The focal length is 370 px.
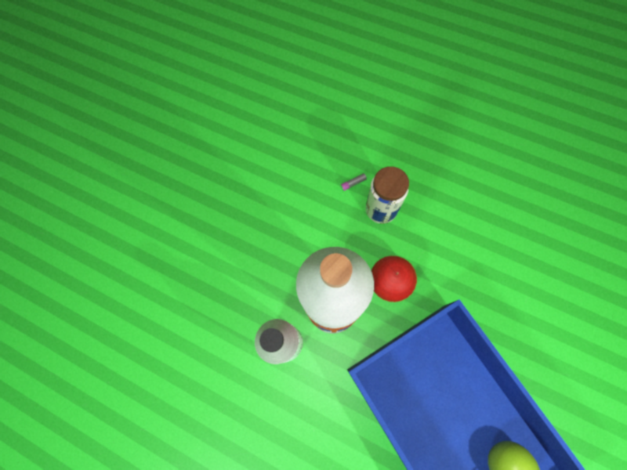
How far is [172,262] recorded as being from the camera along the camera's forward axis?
26.43 inches

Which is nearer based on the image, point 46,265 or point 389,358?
point 389,358

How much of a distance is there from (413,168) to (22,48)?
92.1cm

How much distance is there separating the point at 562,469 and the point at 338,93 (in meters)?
0.75

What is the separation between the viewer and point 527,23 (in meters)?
0.80

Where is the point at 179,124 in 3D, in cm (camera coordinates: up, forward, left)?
(22.9, 76.1, 27.8)

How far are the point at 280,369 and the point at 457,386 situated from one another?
286 millimetres

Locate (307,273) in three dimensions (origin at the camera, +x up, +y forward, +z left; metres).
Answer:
(-0.042, 0.392, 0.006)

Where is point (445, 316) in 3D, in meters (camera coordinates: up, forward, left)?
(-0.139, 0.620, -0.224)

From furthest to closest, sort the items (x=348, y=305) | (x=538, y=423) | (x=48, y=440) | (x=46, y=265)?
(x=46, y=265), (x=48, y=440), (x=538, y=423), (x=348, y=305)

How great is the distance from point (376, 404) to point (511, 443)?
194 mm

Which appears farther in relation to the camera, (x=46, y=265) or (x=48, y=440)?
(x=46, y=265)

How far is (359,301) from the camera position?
1.270 feet

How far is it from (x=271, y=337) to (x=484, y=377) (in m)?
0.36

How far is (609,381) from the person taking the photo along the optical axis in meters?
0.58

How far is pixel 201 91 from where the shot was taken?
30.87 inches

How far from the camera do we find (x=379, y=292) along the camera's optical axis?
1.935ft

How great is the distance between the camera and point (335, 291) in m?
0.36

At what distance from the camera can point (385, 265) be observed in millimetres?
588

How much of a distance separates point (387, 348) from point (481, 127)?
0.48 meters

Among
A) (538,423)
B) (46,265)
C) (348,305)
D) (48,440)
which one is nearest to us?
(348,305)

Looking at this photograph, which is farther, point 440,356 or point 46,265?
point 46,265

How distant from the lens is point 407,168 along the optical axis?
71.0cm
